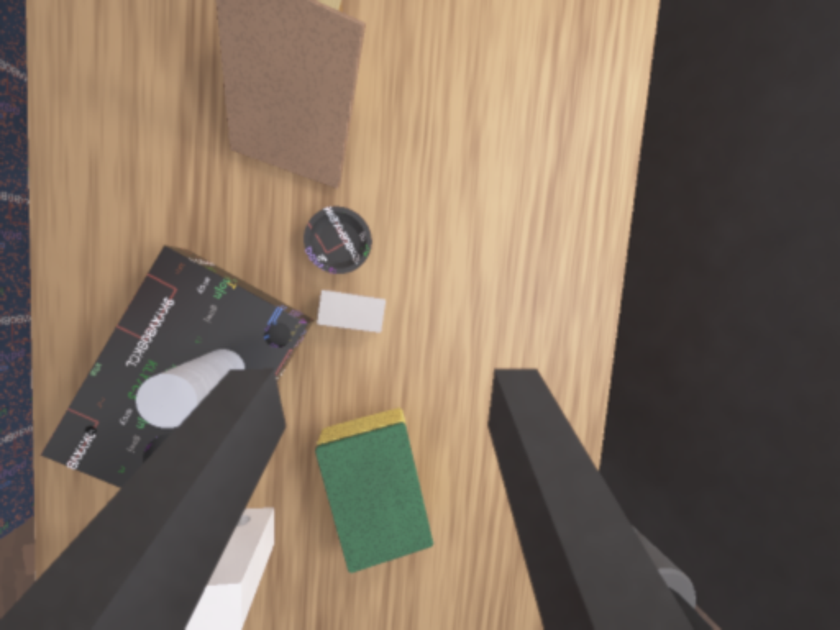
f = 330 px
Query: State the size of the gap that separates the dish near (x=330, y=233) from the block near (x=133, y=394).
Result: Approx. 0.042m.
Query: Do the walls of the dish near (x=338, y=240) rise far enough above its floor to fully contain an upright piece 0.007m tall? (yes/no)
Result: Yes.
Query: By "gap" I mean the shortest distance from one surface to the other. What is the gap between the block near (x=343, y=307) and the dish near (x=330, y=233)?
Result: Approx. 0.015m.
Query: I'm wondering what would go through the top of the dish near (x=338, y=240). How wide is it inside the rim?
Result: Approx. 0.046m.
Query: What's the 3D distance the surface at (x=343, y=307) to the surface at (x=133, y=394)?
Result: Approx. 0.165m.
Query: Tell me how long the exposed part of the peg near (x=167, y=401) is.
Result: Approx. 0.069m.
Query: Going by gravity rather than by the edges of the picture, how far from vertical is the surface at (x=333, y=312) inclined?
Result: Approx. 90°.
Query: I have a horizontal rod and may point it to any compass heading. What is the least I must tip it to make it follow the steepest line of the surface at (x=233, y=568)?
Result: Approx. 90°.
